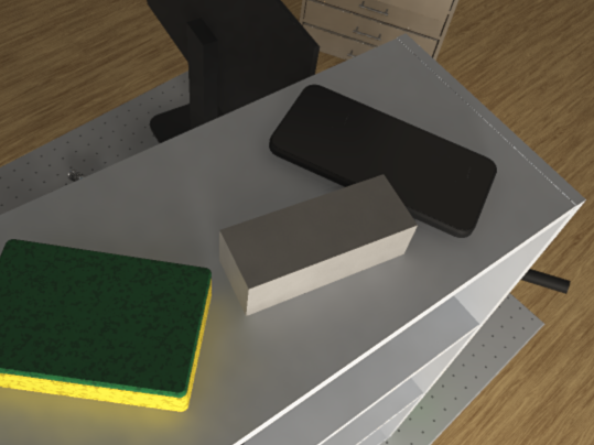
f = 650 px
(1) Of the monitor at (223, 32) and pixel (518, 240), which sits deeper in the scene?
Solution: monitor at (223, 32)
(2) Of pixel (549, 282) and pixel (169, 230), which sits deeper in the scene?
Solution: pixel (549, 282)
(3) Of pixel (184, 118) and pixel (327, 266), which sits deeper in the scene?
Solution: pixel (184, 118)
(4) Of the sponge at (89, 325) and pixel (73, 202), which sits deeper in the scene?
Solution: pixel (73, 202)
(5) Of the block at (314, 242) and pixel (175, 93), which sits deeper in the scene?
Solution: pixel (175, 93)
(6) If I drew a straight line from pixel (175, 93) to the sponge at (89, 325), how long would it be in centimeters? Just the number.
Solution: 100.9
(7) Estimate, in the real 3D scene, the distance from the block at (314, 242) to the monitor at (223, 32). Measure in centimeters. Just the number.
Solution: 65.9
